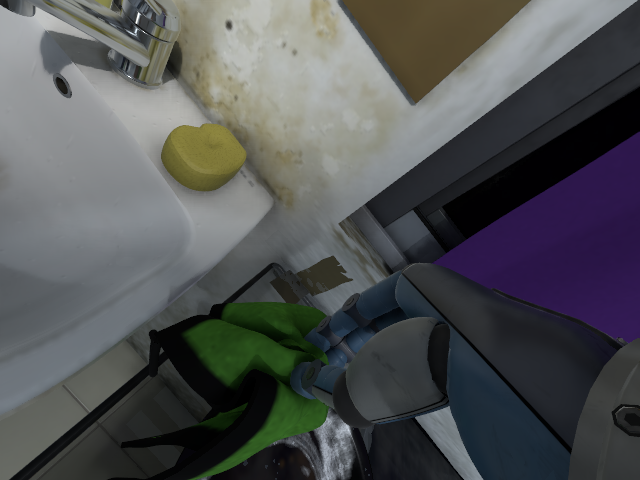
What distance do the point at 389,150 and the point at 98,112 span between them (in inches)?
12.04

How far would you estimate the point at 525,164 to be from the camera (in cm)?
29.8

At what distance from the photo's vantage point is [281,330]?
0.153 metres

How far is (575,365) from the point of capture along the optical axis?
48mm

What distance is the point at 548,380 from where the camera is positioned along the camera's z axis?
48mm

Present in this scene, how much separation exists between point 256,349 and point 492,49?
11.42 inches

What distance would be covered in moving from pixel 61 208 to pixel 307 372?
360mm

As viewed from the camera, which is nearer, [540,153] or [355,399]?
[355,399]

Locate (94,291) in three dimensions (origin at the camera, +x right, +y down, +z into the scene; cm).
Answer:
(-20.7, 4.7, 24.1)

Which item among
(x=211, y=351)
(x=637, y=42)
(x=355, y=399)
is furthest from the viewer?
(x=637, y=42)

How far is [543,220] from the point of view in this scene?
254 mm

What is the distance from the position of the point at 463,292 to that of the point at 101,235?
37.2cm

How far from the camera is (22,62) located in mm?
280

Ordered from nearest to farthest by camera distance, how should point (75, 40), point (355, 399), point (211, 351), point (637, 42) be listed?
1. point (355, 399)
2. point (211, 351)
3. point (637, 42)
4. point (75, 40)

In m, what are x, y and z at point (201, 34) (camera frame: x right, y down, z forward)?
(-0.144, -0.250, 0.318)

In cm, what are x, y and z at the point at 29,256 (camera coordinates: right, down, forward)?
(-29.6, 1.7, 26.7)

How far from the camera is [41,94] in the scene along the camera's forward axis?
286 millimetres

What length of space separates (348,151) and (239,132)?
0.511 feet

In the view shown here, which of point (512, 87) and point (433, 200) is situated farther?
point (433, 200)

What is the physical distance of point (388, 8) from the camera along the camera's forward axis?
231 mm

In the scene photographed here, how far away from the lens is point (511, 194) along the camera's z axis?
1.033 feet

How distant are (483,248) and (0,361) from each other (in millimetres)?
385

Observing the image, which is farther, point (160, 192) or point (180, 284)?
point (160, 192)
